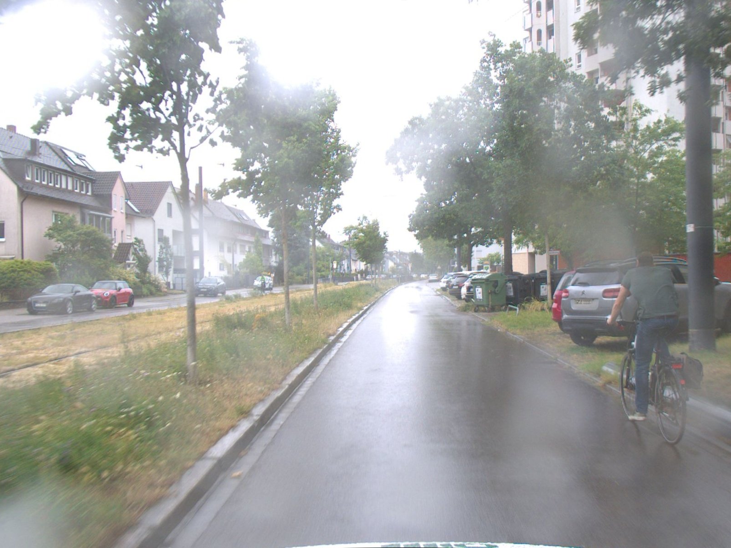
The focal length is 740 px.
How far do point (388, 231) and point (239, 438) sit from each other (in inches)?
2276

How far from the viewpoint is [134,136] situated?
835cm

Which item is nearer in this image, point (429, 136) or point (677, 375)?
point (677, 375)

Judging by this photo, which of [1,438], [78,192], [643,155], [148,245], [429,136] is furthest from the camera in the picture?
[148,245]

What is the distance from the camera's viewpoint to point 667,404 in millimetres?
6746

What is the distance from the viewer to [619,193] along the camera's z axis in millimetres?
34245

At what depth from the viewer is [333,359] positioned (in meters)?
13.1

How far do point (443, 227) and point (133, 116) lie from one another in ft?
160

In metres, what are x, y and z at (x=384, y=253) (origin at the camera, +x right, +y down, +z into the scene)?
(1.82, -1.89, 71.69)

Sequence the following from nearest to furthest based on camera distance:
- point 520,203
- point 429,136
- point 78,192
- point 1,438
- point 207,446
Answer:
point 1,438, point 207,446, point 520,203, point 429,136, point 78,192

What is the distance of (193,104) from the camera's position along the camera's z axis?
8.80 meters

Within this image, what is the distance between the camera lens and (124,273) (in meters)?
54.7

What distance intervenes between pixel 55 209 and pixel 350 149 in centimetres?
3774

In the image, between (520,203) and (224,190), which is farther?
(520,203)

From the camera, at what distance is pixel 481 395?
9089mm

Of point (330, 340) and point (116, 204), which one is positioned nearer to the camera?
point (330, 340)

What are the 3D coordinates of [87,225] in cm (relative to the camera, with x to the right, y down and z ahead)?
(-1834, -304, 4966)

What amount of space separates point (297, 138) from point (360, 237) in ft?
138

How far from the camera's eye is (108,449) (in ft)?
16.9

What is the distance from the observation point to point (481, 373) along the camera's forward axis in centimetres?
1115

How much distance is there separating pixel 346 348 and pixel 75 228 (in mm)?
40375

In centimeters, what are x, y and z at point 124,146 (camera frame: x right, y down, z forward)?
(-271, -137, 842)

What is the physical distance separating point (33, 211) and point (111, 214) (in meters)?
11.4
